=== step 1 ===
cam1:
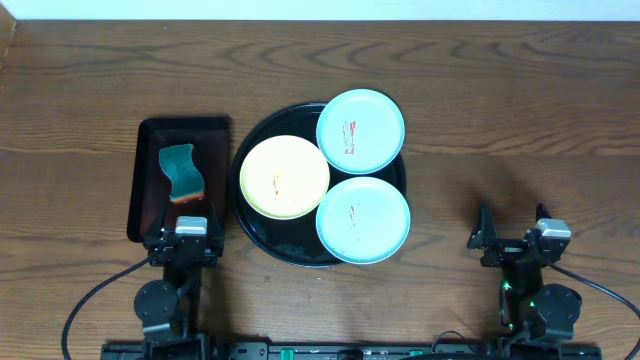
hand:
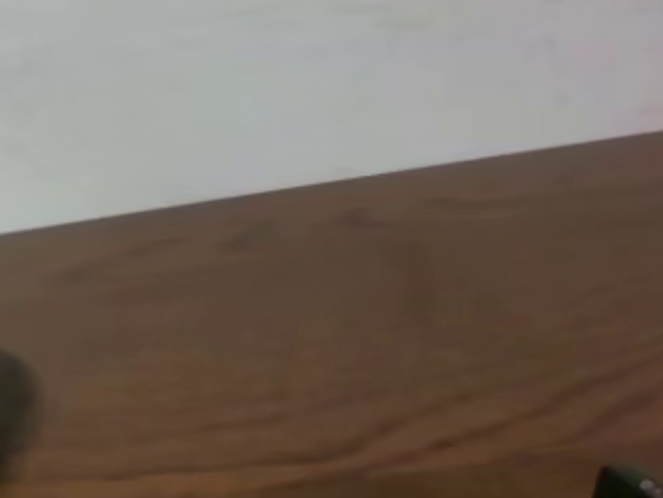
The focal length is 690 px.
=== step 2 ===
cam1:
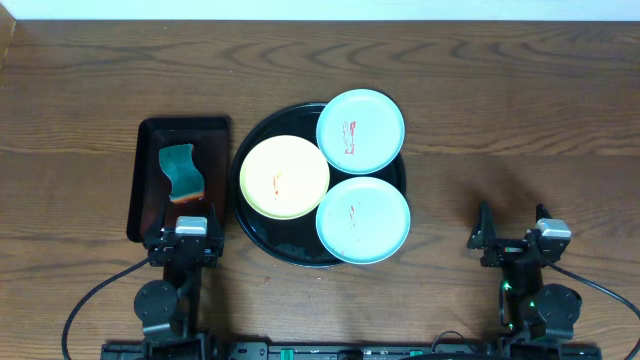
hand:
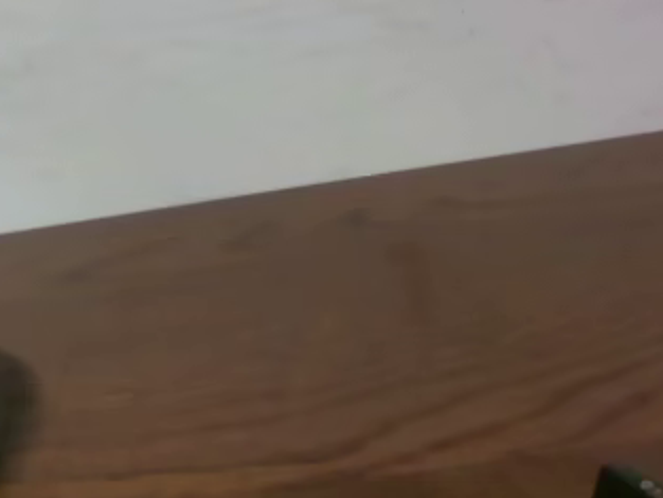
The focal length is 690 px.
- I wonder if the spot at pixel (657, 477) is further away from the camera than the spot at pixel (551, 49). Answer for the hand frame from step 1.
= no
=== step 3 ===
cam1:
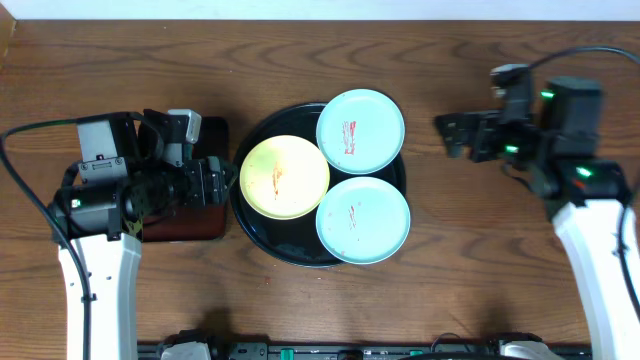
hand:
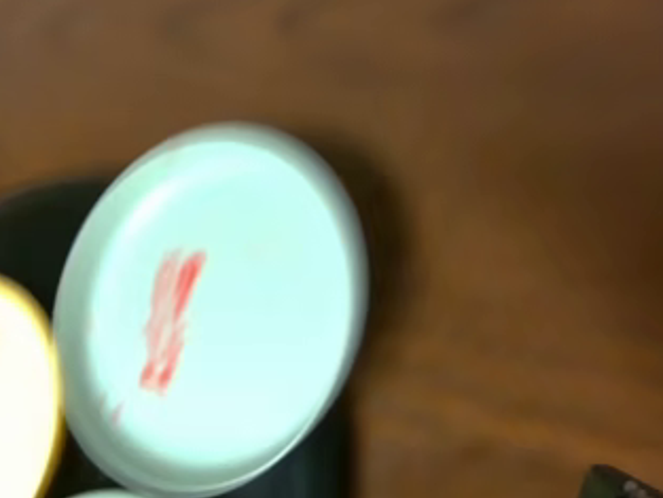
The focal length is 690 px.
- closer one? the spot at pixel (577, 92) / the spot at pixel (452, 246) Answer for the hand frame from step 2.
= spot at pixel (452, 246)
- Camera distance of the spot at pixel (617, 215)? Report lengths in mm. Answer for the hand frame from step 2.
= 534
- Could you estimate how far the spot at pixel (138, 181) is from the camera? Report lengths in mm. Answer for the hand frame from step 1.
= 596
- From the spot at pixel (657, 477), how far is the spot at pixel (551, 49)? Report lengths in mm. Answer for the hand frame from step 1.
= 403
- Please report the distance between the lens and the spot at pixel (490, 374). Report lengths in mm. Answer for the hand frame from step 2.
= 385
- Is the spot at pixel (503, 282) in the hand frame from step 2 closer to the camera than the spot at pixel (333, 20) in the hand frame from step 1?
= yes
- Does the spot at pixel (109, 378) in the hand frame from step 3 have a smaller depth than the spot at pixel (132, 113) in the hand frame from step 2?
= yes
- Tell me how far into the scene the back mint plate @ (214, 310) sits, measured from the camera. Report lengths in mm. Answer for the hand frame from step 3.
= 355
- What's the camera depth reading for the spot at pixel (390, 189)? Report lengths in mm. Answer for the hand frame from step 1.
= 609
